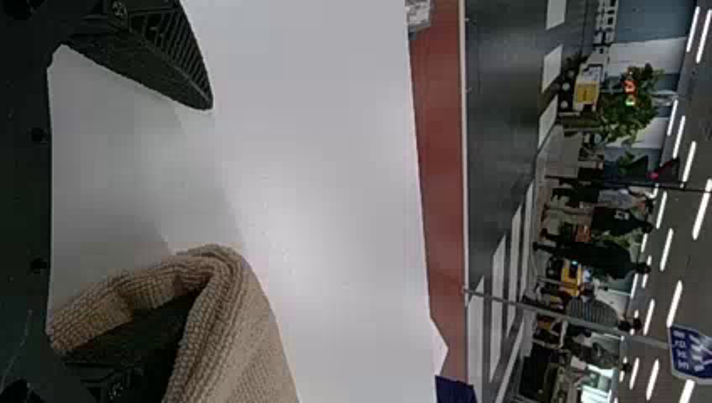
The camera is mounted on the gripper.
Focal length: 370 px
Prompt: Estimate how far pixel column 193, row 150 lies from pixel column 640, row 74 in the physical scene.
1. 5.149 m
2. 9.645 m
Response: 2

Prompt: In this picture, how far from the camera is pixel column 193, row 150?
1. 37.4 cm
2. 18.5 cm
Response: 2

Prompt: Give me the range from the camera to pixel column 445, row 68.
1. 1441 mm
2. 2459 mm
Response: 2

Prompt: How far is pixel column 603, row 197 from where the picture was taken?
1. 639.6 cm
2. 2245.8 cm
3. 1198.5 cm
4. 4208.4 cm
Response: 1

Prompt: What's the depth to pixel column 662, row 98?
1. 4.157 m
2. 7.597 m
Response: 2

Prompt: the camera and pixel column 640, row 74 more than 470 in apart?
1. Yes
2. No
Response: 2

